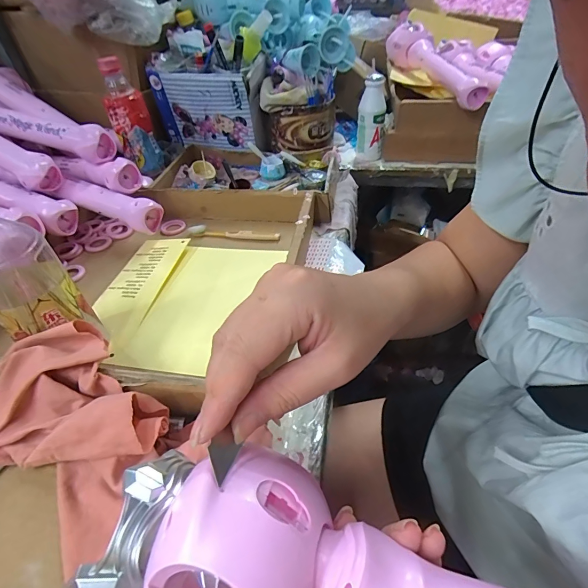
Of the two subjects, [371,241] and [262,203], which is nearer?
[262,203]

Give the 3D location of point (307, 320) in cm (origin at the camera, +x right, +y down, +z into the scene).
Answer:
(0.6, 1.2, 16.3)

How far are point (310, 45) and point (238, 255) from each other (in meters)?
0.403

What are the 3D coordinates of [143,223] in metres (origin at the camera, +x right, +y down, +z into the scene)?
(-0.202, -0.095, 0.484)

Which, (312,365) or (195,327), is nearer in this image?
(312,365)

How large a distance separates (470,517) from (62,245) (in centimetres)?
58.8

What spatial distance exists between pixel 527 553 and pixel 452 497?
0.215 feet

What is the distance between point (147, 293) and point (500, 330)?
0.373 meters

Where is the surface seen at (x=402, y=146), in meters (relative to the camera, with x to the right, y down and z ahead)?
(0.211, -0.287, 0.704)

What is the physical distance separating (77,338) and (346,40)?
2.001 feet

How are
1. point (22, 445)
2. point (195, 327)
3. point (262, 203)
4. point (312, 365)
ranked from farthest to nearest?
point (262, 203)
point (195, 327)
point (22, 445)
point (312, 365)

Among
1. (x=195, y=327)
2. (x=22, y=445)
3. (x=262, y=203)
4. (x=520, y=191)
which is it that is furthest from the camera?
(x=262, y=203)

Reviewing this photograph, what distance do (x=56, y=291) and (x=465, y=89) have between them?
66.3 cm

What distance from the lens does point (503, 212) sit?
251 mm

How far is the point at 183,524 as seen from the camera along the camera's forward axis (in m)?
0.144

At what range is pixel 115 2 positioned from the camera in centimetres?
54.6

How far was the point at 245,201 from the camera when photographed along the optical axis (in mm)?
551

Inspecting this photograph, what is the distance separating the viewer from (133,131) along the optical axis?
569mm

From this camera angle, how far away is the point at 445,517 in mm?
330

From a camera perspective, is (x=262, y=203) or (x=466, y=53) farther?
(x=466, y=53)

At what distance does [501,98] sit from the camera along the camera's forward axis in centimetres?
21.7

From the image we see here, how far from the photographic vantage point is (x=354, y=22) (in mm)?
1026

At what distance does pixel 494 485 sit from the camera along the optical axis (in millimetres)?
271
